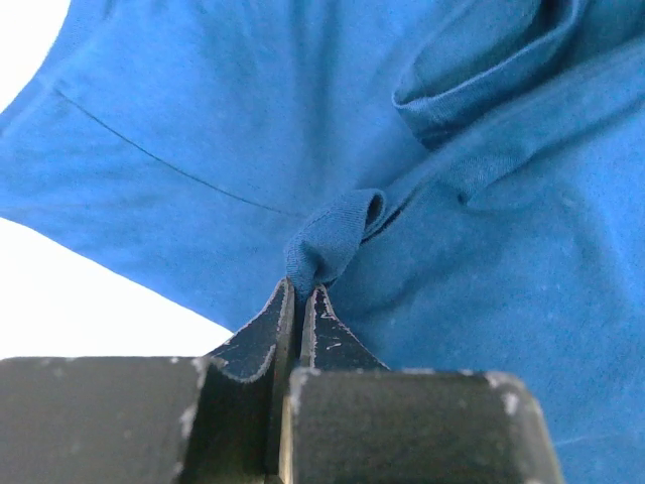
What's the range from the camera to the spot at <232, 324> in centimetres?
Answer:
Roughly 20.7 cm.
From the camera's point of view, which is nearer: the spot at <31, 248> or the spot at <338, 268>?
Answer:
The spot at <338, 268>.
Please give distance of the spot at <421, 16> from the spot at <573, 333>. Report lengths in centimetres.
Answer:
Roughly 16.0 cm.
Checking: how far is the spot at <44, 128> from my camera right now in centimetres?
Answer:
Roughly 21.7 cm.
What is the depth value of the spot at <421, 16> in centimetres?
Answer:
Roughly 18.7 cm.
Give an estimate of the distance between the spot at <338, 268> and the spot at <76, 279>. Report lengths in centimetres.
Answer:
Roughly 17.3 cm.
